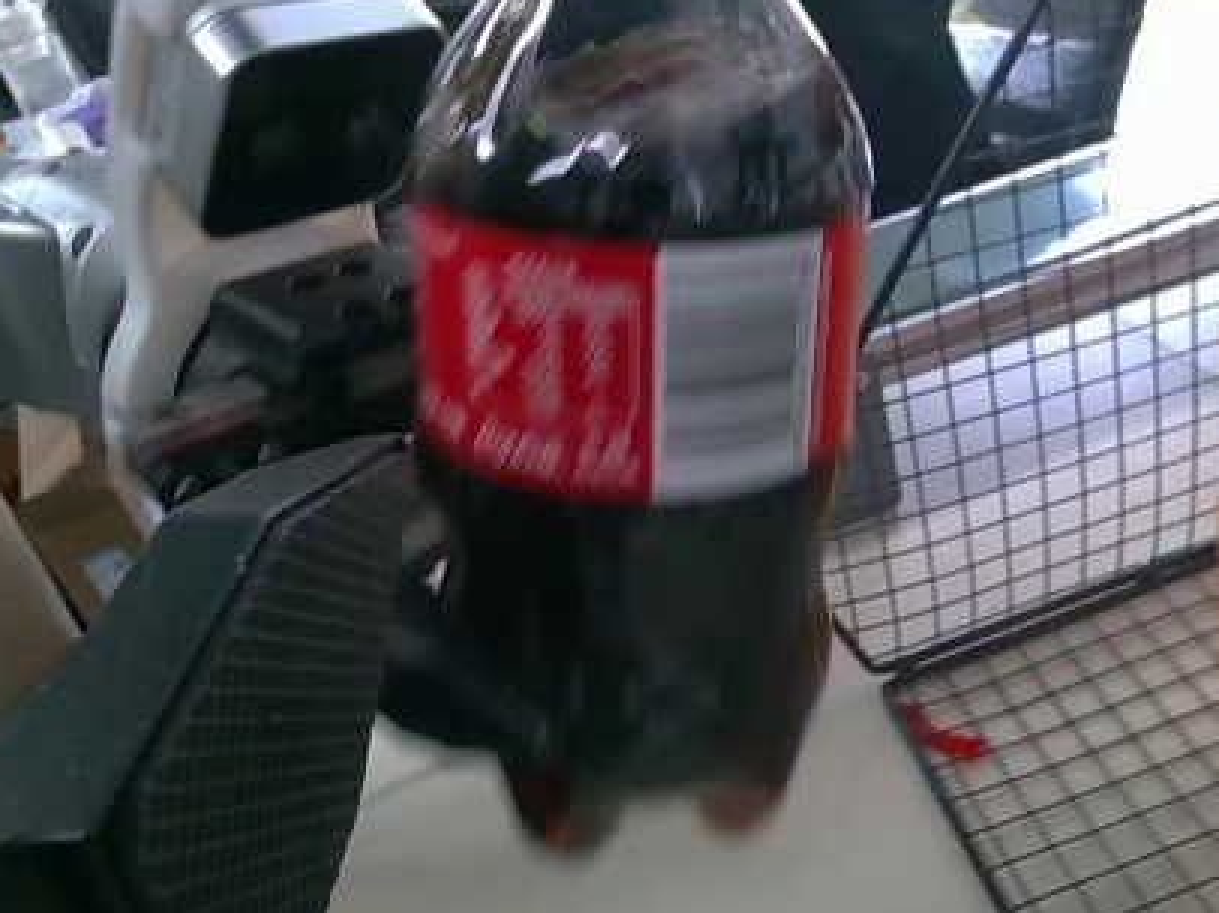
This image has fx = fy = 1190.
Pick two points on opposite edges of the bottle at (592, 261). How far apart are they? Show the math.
True size ≈ 5.6 cm
Edges: (415, 261), (860, 261)
Size in the image = 860 − 415 = 445 px
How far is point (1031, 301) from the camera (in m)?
0.46
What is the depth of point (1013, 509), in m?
0.43
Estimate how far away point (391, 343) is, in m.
0.20
